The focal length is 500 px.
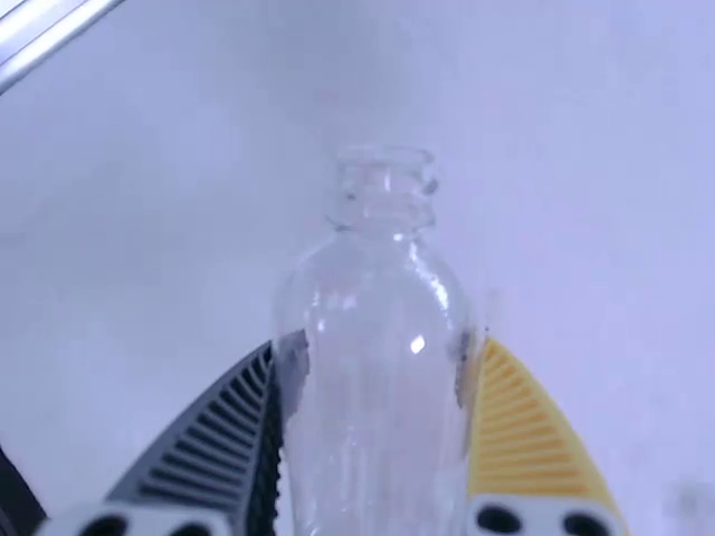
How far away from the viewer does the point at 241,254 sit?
0.817 feet

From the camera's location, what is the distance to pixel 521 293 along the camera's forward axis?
23.3 cm

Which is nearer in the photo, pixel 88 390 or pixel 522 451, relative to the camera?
pixel 522 451

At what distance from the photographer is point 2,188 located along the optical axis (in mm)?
263

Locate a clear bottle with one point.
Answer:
(373, 278)

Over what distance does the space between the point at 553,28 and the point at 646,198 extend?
89 mm

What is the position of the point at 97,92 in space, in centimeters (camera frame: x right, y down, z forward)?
(-13.4, -9.2, 25.9)

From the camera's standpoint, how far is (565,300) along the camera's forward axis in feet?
0.759

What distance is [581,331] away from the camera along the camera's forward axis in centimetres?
23.0

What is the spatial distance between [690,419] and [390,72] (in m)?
0.209

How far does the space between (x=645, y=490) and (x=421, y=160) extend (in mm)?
179

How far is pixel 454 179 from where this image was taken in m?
0.238

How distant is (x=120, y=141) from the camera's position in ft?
0.844

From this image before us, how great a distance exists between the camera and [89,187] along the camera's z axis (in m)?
0.259

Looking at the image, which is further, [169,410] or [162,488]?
[169,410]

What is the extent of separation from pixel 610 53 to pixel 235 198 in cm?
18.8

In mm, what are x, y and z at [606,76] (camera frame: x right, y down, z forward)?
(113, -89, 232)

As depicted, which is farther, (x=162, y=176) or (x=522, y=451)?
(x=162, y=176)
